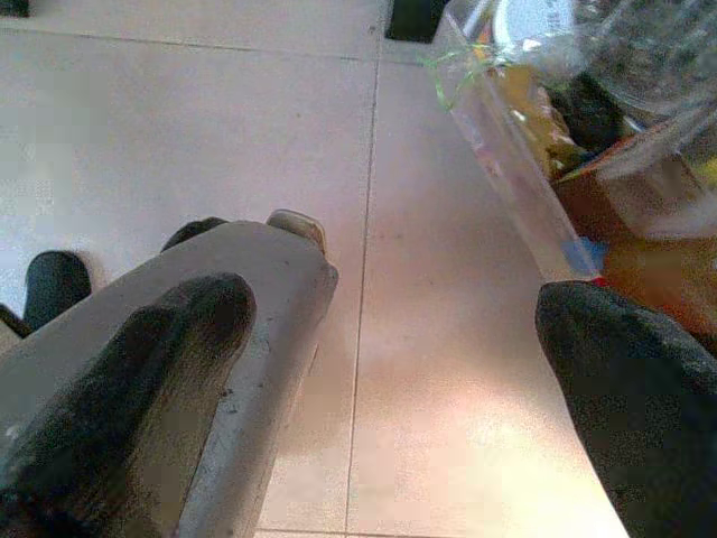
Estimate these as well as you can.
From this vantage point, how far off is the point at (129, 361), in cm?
6.6 cm
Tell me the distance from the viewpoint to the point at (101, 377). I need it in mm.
63 mm
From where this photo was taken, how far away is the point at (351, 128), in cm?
57.4 cm
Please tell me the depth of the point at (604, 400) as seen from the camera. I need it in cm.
7.9 cm
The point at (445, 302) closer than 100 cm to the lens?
Yes
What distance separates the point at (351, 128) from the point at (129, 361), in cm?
54.1 cm
